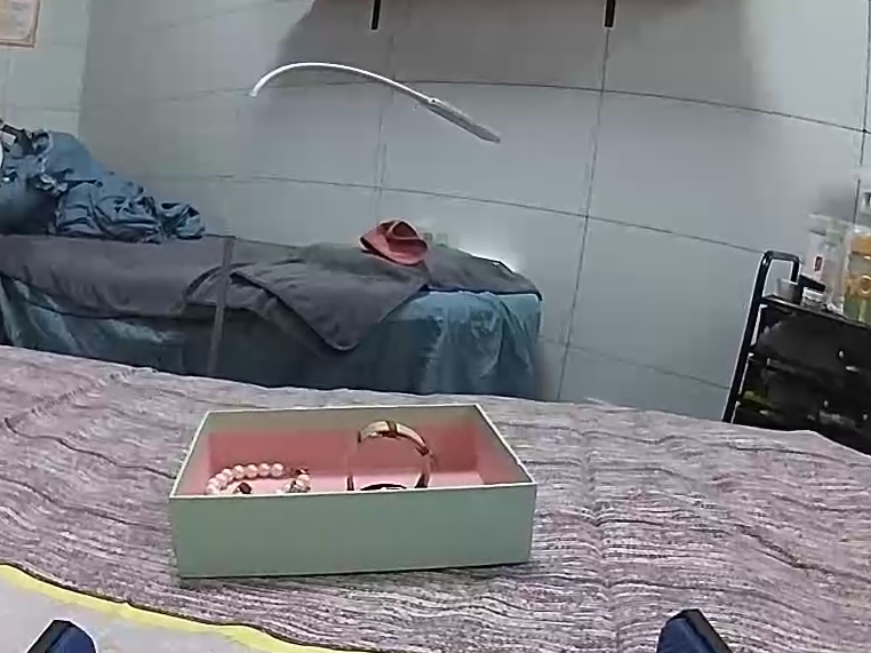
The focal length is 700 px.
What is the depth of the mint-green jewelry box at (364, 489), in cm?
37.5
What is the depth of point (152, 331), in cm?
132.2
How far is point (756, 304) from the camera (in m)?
0.871
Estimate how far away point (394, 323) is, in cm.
111.1
